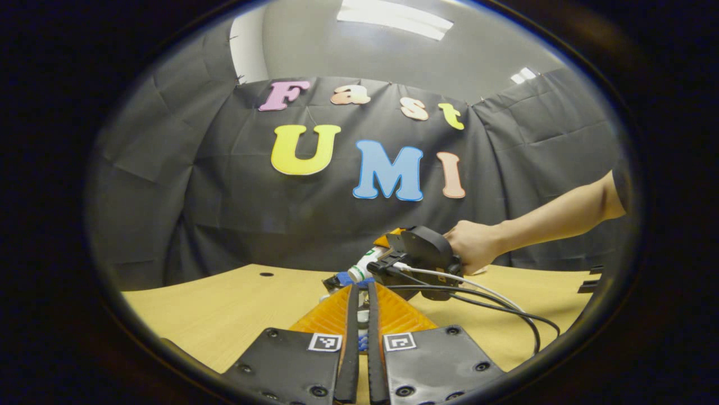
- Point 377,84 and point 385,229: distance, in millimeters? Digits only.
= 1125
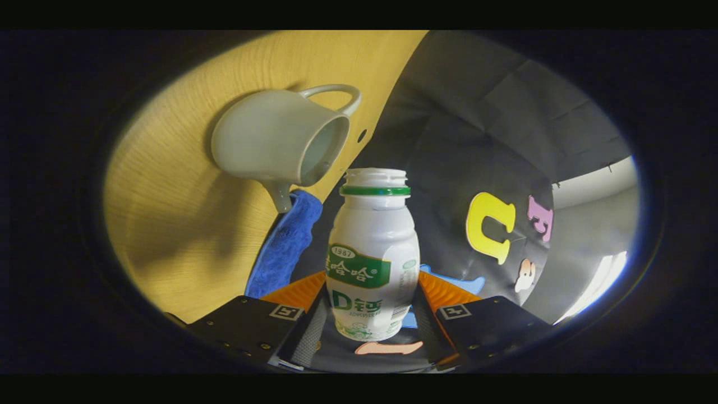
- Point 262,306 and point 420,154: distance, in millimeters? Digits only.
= 679
